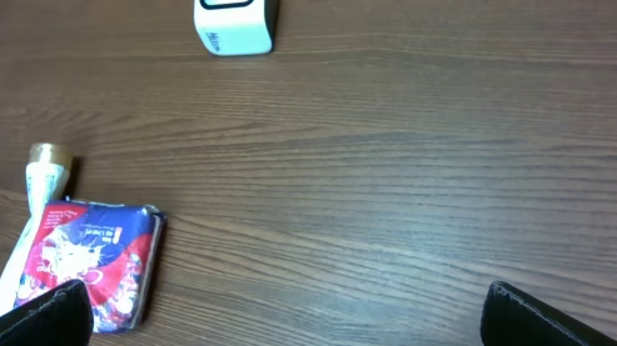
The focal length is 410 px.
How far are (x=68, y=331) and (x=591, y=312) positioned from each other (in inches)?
15.35

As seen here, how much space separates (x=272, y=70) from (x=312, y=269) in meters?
0.24

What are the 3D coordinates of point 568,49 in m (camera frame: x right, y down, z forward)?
(0.263, -0.126, 0.420)

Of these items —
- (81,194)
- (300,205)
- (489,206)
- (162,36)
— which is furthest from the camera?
(162,36)

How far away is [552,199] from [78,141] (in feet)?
1.80

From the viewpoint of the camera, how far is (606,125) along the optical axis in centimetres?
38.9

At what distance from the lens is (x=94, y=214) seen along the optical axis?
409mm

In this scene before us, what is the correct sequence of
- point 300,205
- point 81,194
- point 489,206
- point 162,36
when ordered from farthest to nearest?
point 162,36
point 81,194
point 300,205
point 489,206

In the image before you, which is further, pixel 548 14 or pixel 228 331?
pixel 548 14

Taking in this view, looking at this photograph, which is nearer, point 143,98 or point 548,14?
point 548,14

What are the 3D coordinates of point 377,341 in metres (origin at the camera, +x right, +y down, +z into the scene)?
(0.060, 0.150, 0.370)

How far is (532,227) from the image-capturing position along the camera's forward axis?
37.4 cm

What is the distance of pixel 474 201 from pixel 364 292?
5.28 inches

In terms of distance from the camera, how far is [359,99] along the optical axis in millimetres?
452

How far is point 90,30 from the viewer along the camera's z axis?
1.931 feet

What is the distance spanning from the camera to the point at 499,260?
37.1 centimetres

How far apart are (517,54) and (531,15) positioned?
51 millimetres

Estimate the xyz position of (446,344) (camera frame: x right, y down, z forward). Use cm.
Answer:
(11.7, 14.6, 35.9)

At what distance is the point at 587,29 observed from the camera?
1.386 feet

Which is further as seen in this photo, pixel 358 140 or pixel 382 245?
pixel 358 140

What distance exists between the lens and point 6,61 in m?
0.61

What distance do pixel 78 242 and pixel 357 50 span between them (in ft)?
1.20

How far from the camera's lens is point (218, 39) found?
1.572ft
